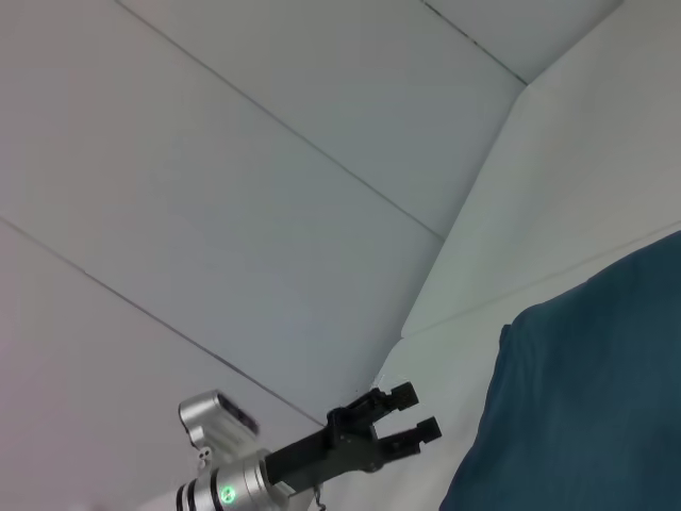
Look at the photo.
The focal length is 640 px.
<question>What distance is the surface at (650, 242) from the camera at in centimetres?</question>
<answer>56.1 cm</answer>
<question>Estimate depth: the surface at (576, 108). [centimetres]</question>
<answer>95.9 cm</answer>
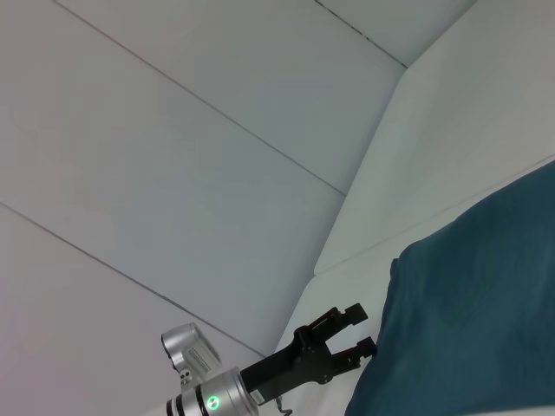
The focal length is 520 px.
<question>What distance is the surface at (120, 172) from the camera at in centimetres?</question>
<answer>100.8 cm</answer>
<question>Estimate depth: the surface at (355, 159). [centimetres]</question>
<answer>120.6 cm</answer>
